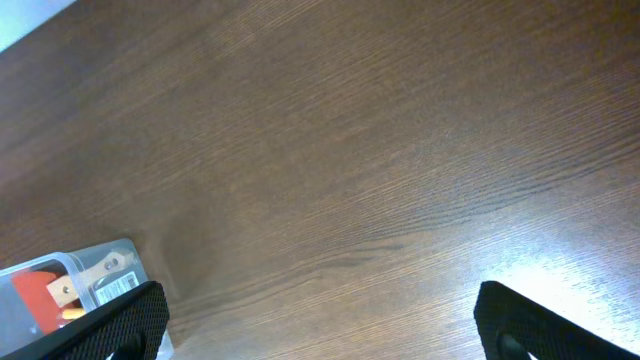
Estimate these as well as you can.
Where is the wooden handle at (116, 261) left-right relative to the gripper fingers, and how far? Left 9.1 in.
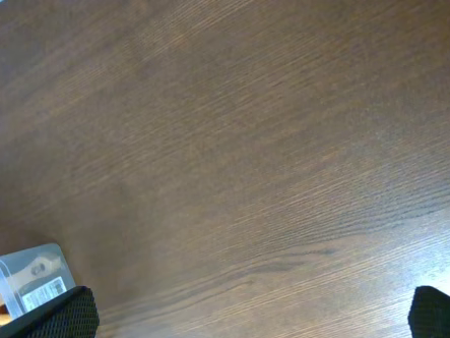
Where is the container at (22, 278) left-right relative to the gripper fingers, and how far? Left 9.2 in.
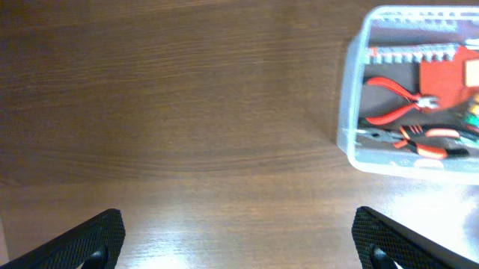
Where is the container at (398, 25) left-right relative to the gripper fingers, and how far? Right 8.4 in.
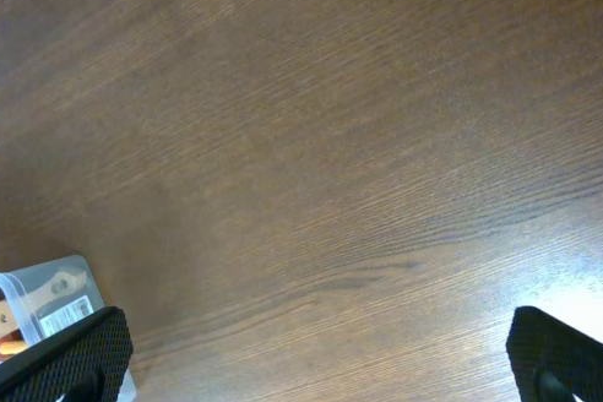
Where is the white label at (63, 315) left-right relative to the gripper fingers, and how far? Left 8.8 in.
